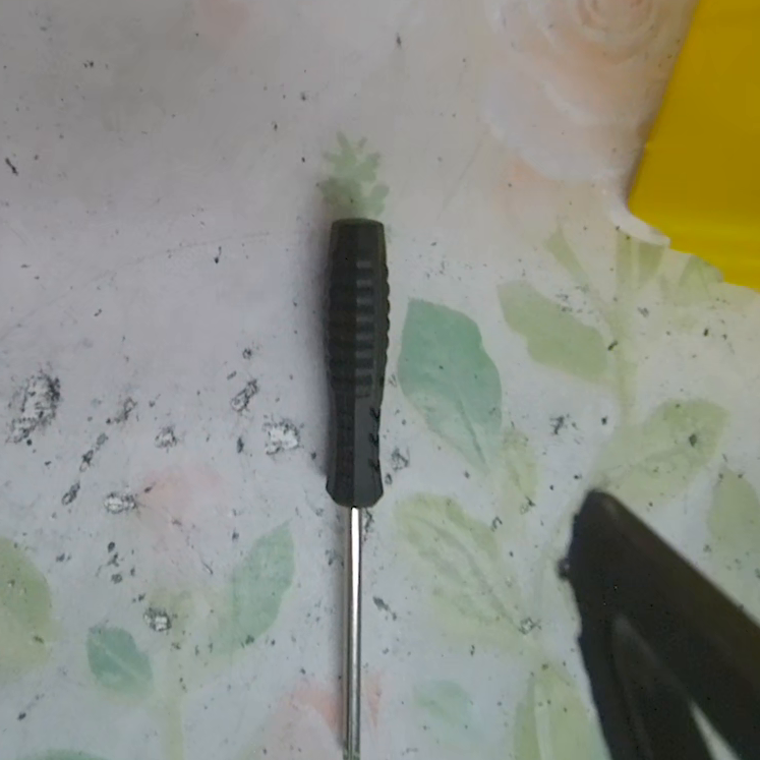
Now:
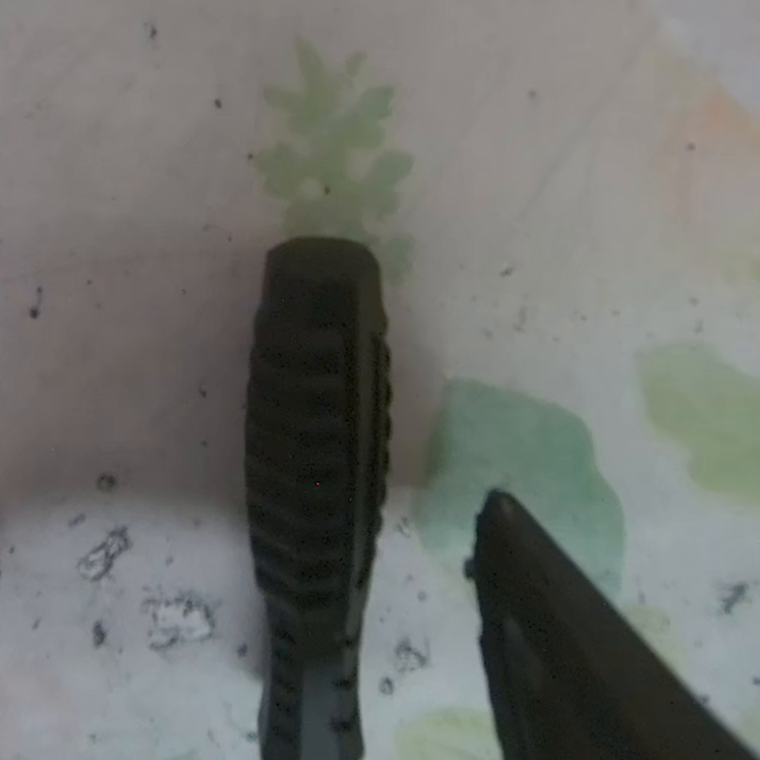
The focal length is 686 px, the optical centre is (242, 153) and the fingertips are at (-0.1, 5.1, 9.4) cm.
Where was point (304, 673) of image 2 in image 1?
[354, 431]
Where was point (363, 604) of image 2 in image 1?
[379, 414]
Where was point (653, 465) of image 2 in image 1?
[510, 347]
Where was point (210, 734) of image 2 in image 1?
[296, 510]
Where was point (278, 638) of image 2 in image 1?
[338, 424]
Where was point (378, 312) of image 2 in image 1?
[384, 251]
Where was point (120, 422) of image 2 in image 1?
[255, 320]
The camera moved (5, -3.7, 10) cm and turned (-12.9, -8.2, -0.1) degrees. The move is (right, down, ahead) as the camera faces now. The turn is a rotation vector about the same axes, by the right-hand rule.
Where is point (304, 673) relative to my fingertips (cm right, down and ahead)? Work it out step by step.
In image 1: (354, 431)
Lens distortion: small
Without the rotation = (354, 431) rotated by (12.9, 8.2, 0.1) degrees = (447, 270)
Shift in y = 270 − 673 = -403 px
Pixels from centre = 270 − 153 = 117 px
Depth = (focal length × move down − pixels from centre × move ahead) ÷ shift = (686 × (-3.7) − 117 × 10) ÷ (-403) = (-2538.2 − 1170) ÷ (-403) = -3708.2 ÷ (-403) = 9.2 cm
Right of the camera ≈ 0.8 cm
Down from the camera ≈ 6.5 cm
Offset = (right, down, depth) − fingertips = (0.8, 6.5, 9.2) − (-0.1, 5.1, 9.4) = (0.9, 1.4, -0.2) cm
Would closing now pinch that exact spot? maybe
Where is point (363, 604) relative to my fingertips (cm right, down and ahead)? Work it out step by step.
In image 1: (379, 414)
Lens distortion: small
Without the rotation = (379, 414) rotated by (12.9, 8.2, 0.1) degrees = (474, 255)
Shift in y = 255 − 604 = -349 px
Pixels from centre = 255 − 153 = 102 px
Depth = (focal length × move down − pixels from centre × move ahead) ÷ shift = (686 × (-3.7) − 102 × 10) ÷ (-349) = (-2538.2 − 1020) ÷ (-349) = -3558.2 ÷ (-349) = 10.2 cm
Right of the camera ≈ 1.8 cm
Down from the camera ≈ 6.3 cm
Offset = (right, down, depth) − fingertips = (1.8, 6.3, 10.2) − (-0.1, 5.1, 9.4) = (1.9, 1.2, 0.8) cm
Would closing now pinch that exact spot? maybe
